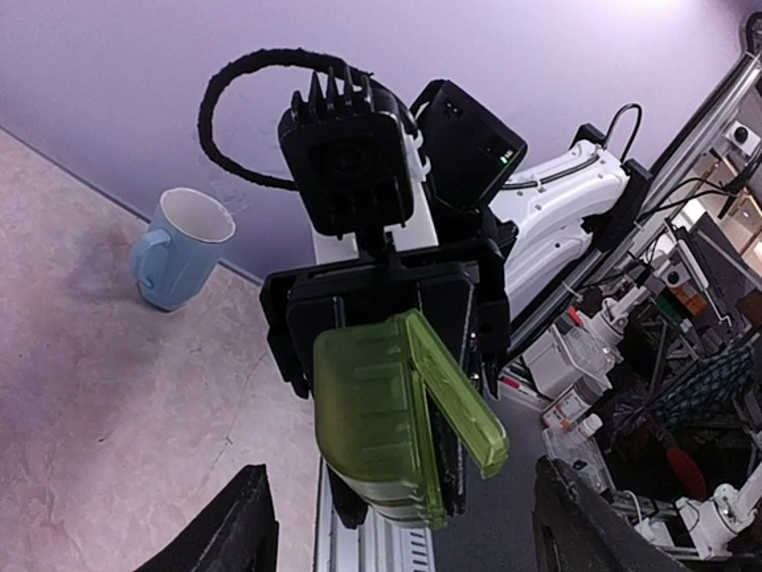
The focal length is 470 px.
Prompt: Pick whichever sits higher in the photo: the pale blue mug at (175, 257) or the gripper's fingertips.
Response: In the photo, the pale blue mug at (175, 257) appears higher than the gripper's fingertips.

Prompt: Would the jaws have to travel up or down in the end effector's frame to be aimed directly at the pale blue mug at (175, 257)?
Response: To aim directly at the pale blue mug at (175, 257), the end effector must shift, in its own frame, down.

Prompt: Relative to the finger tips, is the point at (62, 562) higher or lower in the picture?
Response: The point at (62, 562) is lower in the picture.

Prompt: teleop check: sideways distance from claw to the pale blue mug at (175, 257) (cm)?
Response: Taken left-right from the claw, the pale blue mug at (175, 257) is located 20.9cm to the left.

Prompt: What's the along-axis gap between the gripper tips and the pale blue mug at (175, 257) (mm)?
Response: To be level with the pale blue mug at (175, 257), the gripper must still advance 301mm.

